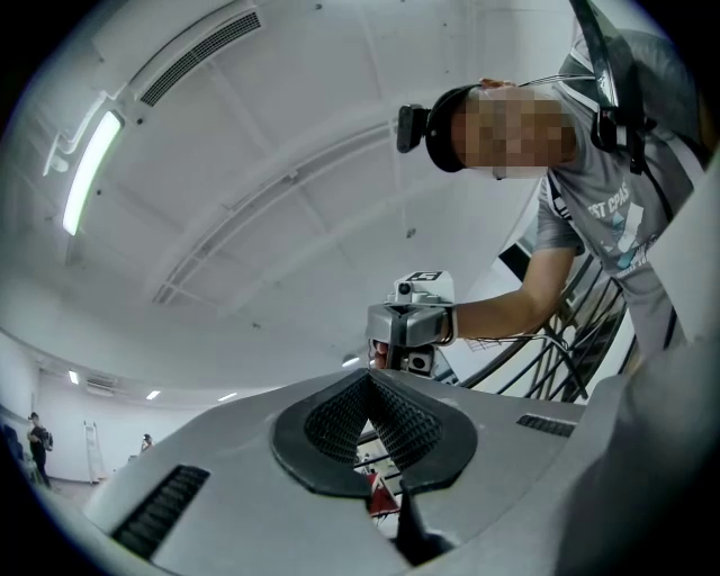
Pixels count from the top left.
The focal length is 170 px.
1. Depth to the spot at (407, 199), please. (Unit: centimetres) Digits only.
307.6
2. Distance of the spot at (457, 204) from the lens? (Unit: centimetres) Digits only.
355.0
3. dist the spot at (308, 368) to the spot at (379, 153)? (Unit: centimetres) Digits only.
618.5
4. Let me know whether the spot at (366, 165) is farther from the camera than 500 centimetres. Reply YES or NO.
NO.
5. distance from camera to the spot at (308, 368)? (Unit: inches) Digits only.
213.3
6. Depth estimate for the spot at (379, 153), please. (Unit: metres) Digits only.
2.171
